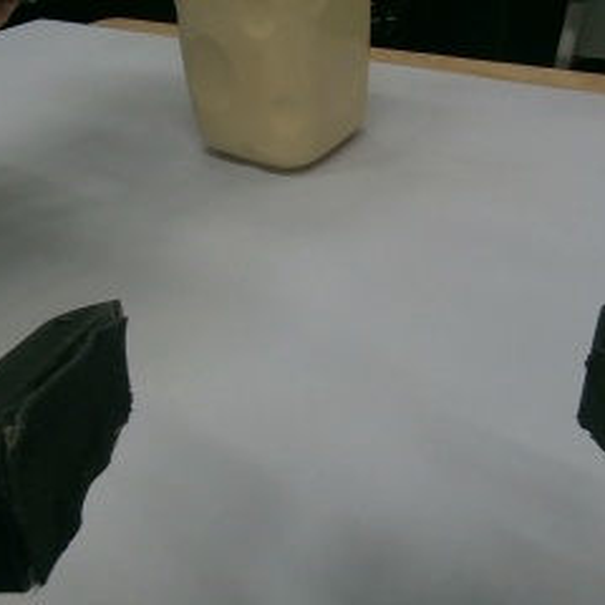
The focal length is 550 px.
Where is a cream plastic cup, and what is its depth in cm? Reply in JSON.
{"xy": [276, 54], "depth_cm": 25.5}
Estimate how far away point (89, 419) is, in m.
0.079
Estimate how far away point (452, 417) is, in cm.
17.4
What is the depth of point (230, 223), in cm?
26.9
